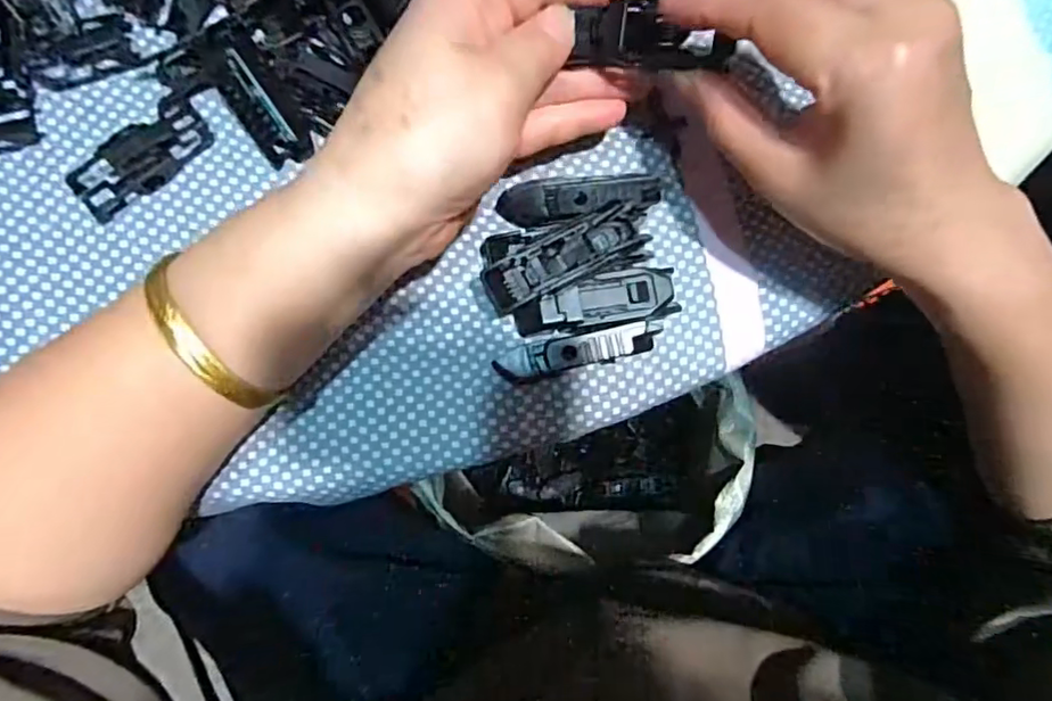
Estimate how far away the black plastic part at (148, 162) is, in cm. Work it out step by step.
Endpoints: (69, 188), (206, 87)
Actual span: about 6.8 cm
Span in the image = sqrt((206 - 69)^2 + (188 - 87)^2) = 170 px
Focal length: about 630 px
Distance from the camera = focal length * actual span / span in the image = 630 * 6.8 / 170 = 25.2 cm
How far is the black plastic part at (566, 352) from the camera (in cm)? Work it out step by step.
Endpoints: (496, 372), (662, 330)
Actual span: about 6.8 cm
Span in the image = sqrt((662 - 496)^2 + (372 - 330)^2) = 171 px
Distance from the camera = focal length * actual span / span in the image = 630 * 6.8 / 171 = 25.1 cm
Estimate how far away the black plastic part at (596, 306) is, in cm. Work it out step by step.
Endpoints: (513, 313), (674, 288)
Actual span: about 6.7 cm
Span in the image = sqrt((674 - 513)^2 + (313 - 288)^2) = 163 px
Distance from the camera = focal length * actual span / span in the image = 630 * 6.7 / 163 = 25.9 cm
